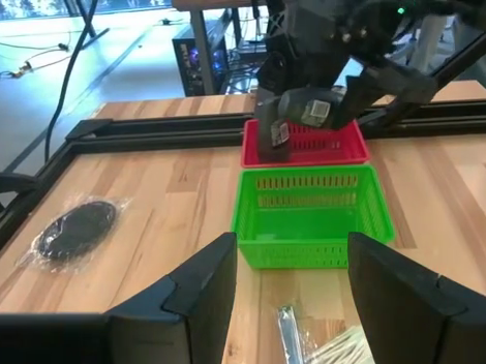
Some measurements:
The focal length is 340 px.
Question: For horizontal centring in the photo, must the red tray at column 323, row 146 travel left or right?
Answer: left

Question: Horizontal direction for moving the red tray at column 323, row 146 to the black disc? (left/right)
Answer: left

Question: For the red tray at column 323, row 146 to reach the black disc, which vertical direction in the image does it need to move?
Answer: down

